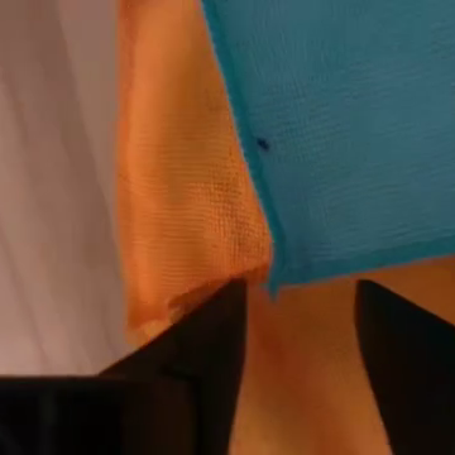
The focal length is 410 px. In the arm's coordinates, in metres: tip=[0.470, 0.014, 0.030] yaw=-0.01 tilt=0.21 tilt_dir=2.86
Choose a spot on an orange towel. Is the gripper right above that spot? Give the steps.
Orange towel: pixel (181, 190)
Spot straight below the gripper: (313, 292)
Gap right in the picture ≈ -0.038 m
Gap up in the picture ≈ 0.028 m
Picture right, in the arm's axes = (cos(yaw), sin(yaw)) = (cos(-0.01), sin(-0.01)) = (1.000, -0.010)
Picture up, in the arm's axes = (-sin(yaw), cos(yaw)) = (0.010, 1.000)
Move = gap right · picture right + gap up · picture up = -0.038 · (1.000, -0.010) + 0.028 · (0.010, 1.000) = (-0.038, 0.028) m
Goal = tip + move = (0.470, 0.014) + (-0.038, 0.028) = (0.432, 0.042) m
Length of the move = √((-0.038)² + 0.028²) = 0.047 m
Lined up (within 0.02 m)? 0.047 ≥ 0.02, so no
